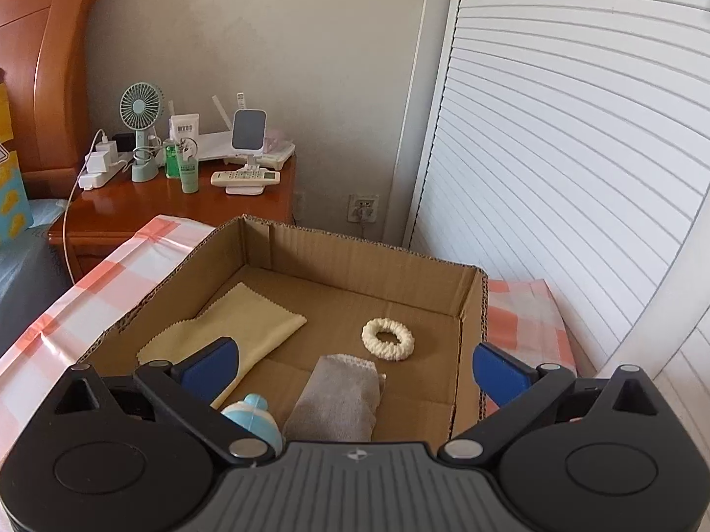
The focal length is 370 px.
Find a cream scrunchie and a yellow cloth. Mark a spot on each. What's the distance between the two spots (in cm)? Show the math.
Cream scrunchie: at (384, 350), depth ≈ 30.0 cm
Yellow cloth: at (259, 325), depth ≈ 31.4 cm
Gap across the image ≈ 11.1 cm
Depth gap = 31.4 - 30.0 = 1.4 cm
Total distance = √(gap across the image² + depth gap²) = √(11.1² + 1.4²) = 11.2 cm
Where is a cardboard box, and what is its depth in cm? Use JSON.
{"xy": [338, 281], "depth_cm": 37.6}
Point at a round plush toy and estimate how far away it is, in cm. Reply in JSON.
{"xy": [250, 414], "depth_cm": 20.5}
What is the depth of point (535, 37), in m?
0.429
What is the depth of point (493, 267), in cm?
59.1
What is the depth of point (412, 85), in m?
0.842
